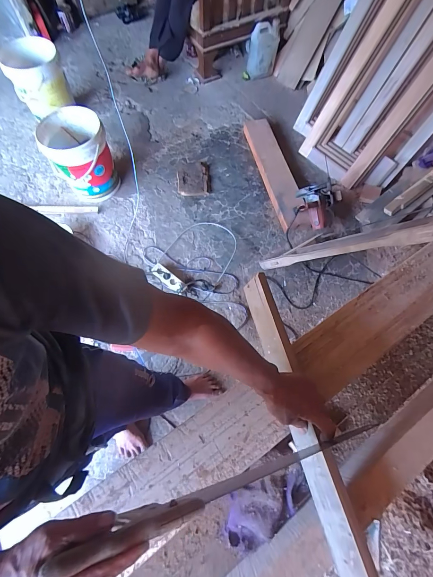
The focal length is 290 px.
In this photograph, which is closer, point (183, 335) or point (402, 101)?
point (183, 335)

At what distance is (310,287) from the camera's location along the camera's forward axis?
1.483m

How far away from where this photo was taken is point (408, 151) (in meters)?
1.591

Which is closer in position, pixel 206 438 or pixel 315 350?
pixel 206 438

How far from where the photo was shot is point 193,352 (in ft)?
1.289

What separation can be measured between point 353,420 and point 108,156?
4.973 ft

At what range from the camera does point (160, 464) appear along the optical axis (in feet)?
1.841

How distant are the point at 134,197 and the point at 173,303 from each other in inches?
57.39

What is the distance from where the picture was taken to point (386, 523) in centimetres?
79.6

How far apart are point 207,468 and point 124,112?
2107mm

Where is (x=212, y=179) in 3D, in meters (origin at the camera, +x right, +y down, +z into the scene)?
(-0.024, -0.649, 1.726)

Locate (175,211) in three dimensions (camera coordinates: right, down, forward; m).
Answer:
(-0.229, -0.434, 1.627)

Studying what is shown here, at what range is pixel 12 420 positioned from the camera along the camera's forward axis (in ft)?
0.853

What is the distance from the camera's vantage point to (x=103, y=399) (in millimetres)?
604

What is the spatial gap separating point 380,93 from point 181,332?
191.8cm

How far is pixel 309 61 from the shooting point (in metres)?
2.027

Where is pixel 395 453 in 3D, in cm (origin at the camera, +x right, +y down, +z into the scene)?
(35.3, 32.6, 57.0)

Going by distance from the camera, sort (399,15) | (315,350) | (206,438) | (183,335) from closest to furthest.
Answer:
(183,335)
(206,438)
(315,350)
(399,15)

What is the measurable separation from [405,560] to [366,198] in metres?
1.588

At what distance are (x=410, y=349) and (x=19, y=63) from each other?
2.172 m

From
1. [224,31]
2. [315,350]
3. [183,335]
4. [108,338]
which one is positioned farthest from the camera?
[224,31]

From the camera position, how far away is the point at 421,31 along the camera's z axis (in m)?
1.420

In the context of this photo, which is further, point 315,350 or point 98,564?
point 315,350
